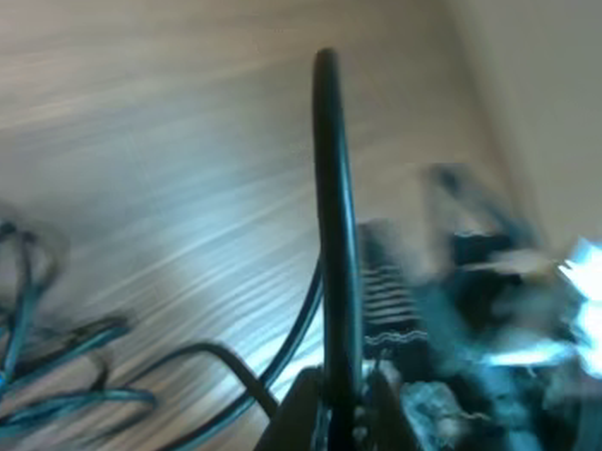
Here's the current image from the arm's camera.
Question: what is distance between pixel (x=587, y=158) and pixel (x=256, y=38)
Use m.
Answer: 0.539 metres

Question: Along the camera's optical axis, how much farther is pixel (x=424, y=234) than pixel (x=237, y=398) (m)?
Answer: 0.180 metres

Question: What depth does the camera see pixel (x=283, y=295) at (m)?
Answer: 0.479 metres

